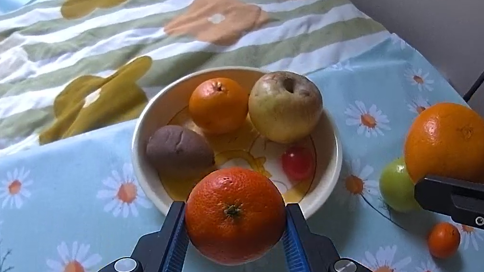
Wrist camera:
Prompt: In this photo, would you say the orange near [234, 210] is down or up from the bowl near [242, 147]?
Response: down

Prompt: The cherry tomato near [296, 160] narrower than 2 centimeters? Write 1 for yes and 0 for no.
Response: 0

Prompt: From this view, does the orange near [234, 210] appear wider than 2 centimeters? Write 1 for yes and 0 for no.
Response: 1

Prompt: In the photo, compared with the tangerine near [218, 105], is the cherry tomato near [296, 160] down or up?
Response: down

